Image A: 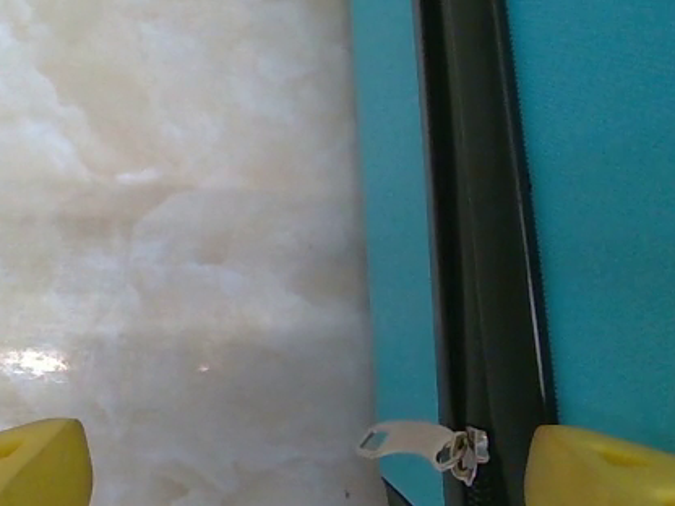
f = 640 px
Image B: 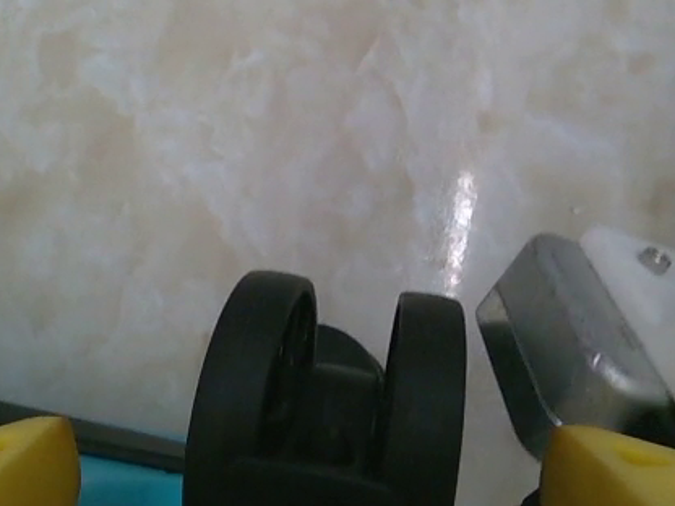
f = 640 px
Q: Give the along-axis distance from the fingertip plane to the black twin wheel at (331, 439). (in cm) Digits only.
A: 1.0
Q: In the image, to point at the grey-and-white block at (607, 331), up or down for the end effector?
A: up
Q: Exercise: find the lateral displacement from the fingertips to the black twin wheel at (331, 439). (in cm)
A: 0.4 to the right
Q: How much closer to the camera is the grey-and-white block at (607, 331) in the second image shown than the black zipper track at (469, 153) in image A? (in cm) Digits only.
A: 2.3
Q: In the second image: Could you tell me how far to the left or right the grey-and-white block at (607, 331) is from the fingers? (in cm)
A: 4.9 to the right
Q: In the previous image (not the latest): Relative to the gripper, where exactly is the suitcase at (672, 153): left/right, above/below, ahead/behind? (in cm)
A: 5.1 to the right; 4.1 up; 1.6 forward
